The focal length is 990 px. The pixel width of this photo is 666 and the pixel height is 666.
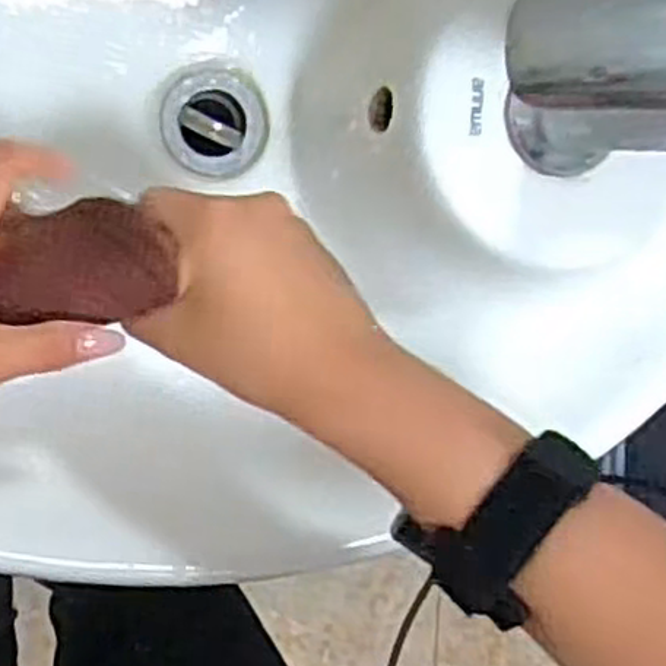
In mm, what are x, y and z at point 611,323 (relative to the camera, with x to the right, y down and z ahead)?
(134, -7, 514)

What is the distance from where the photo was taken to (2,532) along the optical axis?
1.401ft

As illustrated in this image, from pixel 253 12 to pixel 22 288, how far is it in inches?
10.44

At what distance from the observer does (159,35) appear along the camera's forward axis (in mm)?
535

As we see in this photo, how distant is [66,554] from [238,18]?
0.301 meters

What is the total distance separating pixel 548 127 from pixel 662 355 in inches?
5.44

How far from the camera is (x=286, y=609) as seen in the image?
1.341 meters

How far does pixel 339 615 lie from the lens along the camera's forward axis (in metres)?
1.355

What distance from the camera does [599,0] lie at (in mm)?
280

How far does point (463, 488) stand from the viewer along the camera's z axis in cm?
31.8

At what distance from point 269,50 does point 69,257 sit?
0.242 meters

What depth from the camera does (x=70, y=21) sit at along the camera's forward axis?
20.44 inches

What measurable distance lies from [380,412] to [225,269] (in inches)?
2.94

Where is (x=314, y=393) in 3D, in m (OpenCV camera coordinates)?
(-0.008, 0.020, 0.343)

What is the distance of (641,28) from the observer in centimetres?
28.3

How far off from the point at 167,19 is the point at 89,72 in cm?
5.3

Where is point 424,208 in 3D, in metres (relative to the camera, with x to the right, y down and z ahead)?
(0.042, -0.060, 0.476)

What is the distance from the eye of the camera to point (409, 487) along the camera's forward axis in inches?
12.87
